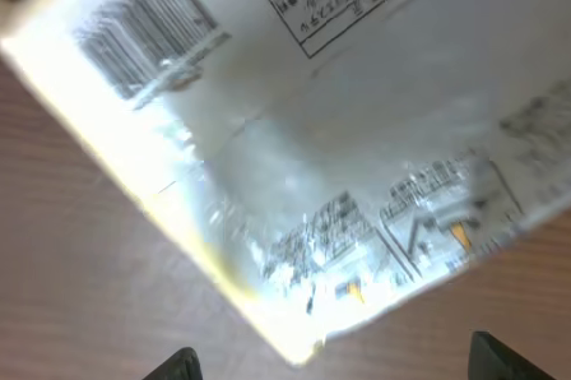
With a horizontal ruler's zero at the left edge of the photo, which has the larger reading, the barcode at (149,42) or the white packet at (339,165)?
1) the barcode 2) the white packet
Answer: 2
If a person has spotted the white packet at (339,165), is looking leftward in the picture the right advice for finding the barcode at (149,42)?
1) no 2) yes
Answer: 2
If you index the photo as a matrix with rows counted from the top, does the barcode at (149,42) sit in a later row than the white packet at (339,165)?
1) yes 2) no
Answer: 2
